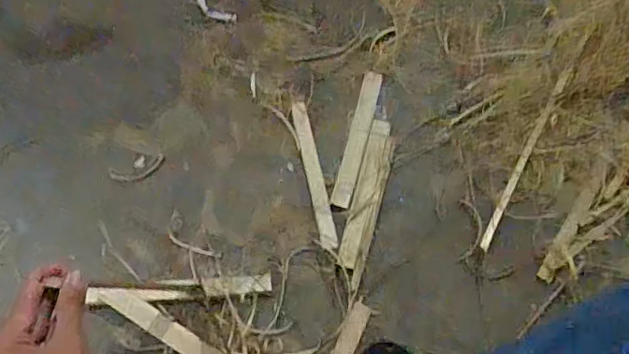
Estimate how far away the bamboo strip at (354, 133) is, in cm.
74.7
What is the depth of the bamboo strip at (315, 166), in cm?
72.1
